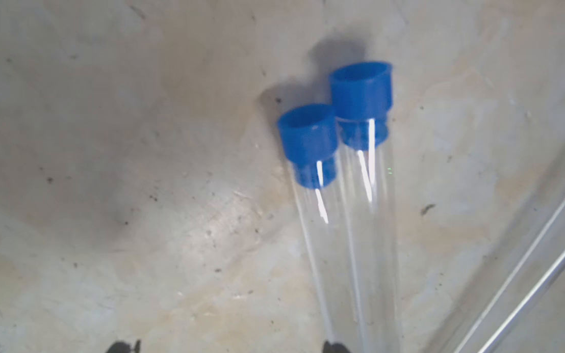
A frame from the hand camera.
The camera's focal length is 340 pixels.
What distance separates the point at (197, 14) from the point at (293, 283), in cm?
I'd say 9.1 cm.
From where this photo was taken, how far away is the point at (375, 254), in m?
Roughly 0.131 m.
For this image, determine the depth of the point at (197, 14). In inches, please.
Its depth is about 3.2 in.
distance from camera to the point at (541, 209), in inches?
Looks like 5.5 in.
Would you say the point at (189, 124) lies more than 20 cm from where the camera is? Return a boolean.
False
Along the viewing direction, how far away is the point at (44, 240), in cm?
Looks like 9.6 cm.
